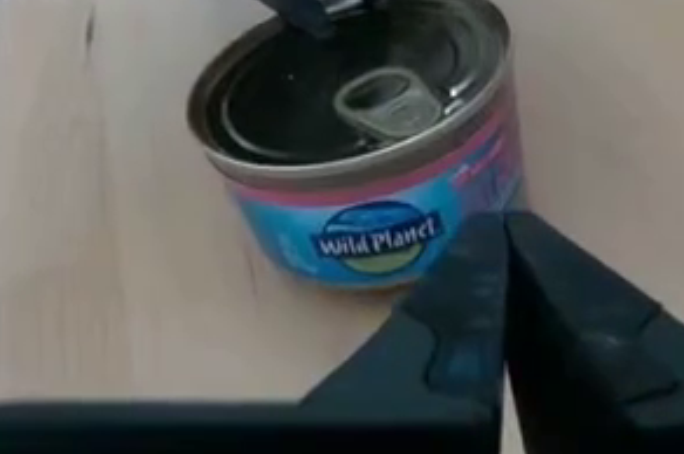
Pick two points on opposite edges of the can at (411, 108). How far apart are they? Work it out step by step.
True span ≈ 7.7 cm
Edge pixels: (240, 207), (509, 52)
Span in the image = √((509 - 240)² + (207 - 52)²) = 310 px
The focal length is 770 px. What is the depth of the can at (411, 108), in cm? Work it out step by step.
Distance from the camera = focal length × true span / span in the image = 770 × 7.7 / 310 = 19.1 cm
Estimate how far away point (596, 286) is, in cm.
7.9
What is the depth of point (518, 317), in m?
0.088
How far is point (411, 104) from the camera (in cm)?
18.6
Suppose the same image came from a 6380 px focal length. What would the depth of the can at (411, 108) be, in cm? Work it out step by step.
Distance from the camera = focal length × true span / span in the image = 6380 × 7.7 / 310 = 158.5 cm
